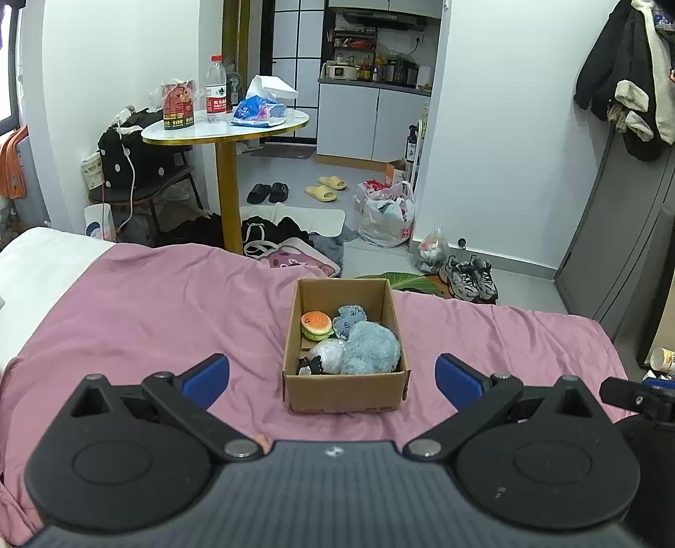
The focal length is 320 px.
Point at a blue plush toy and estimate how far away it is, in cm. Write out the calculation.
Position in the image: (373, 349)
Endpoints: (345, 347), (400, 347)
Span in the image = 400 - 345 = 55 px
True span ~ 7.2 cm
Distance from the camera = focal length * true span / span in the image = 320 * 7.2 / 55 = 41.9 cm
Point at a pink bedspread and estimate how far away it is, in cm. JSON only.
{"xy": [144, 311], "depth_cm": 54.6}
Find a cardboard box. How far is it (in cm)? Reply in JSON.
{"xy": [378, 393], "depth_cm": 38.1}
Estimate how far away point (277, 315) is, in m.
0.57
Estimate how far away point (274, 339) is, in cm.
53.7
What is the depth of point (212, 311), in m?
0.57
